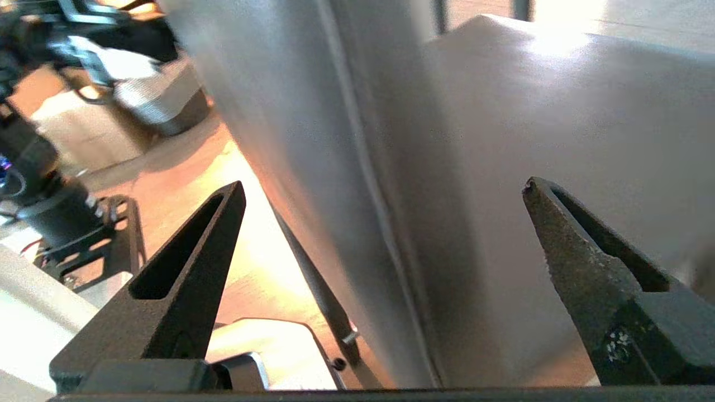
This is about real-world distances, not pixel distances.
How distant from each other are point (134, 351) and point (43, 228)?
0.56 m

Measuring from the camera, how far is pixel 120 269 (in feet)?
1.51

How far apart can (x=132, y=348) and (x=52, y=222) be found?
21.41 inches

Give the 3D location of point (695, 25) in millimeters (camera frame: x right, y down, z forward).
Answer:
(1331, -699, 1406)

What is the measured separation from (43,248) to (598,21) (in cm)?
211.9

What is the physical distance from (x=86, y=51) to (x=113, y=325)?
1.279 feet

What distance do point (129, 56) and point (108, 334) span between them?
0.36 meters

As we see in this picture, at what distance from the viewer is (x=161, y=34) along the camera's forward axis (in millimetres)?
332

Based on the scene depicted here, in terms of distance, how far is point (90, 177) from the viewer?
1639 millimetres

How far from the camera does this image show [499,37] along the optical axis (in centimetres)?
47.3

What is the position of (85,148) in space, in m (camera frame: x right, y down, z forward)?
(-1.150, -0.228, 1.489)

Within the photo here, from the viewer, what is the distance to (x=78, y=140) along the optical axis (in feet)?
4.80

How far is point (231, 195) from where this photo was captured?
0.11 metres

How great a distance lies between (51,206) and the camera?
0.46 m

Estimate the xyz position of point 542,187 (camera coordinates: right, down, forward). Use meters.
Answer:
(0.057, -0.005, 0.112)

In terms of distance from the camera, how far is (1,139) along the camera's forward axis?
0.42m

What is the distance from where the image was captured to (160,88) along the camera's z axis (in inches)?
65.25
